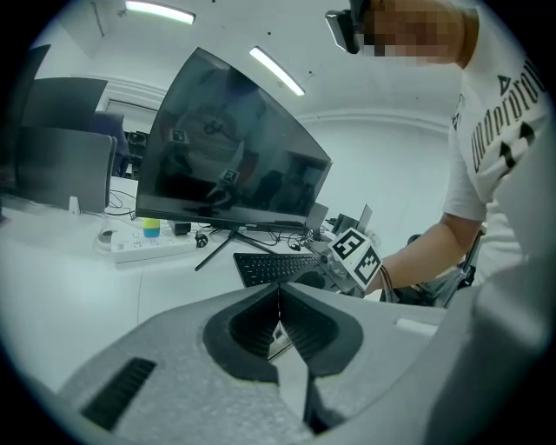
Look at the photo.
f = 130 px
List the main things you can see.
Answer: Monitors, keyboard, power strip, cables, desk, person, black-and-white marker cube, ceiling lights
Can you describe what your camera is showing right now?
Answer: A fisheye view of an office with black monitors and a keyboard on a white desk, a person in a white T-shirt on the right, and black gripper jaws in front.
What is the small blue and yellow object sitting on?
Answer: A white power strip
Quick one: depth of point column 358, row 217 (metres)?
Answer: 2.05
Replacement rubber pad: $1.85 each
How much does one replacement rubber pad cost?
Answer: $1.85
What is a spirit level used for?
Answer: It is used to check whether a surface is perfectly horizontal or vertical.
